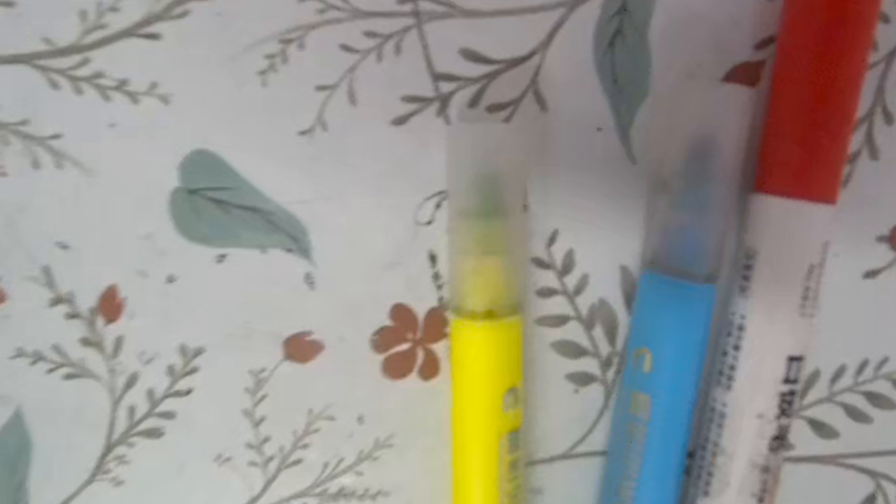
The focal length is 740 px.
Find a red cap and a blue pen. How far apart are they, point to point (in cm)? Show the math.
Red cap: pixel (829, 11), depth ≈ 13.4 cm
Blue pen: pixel (696, 205), depth ≈ 14.2 cm
Offset in the image plane ≈ 3.9 cm
Depth offset = 14.2 − 13.4 = 0.8 cm
Straight-line distance = √(offset in the image plane² + depth offset²) = √(3.9² + 0.8²) = 4.0 cm
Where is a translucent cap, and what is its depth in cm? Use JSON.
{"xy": [489, 209], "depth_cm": 15.4}
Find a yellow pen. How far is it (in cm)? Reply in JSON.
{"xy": [482, 144], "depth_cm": 15.3}
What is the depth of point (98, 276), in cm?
15.8
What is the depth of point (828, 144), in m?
0.137
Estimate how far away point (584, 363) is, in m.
0.158
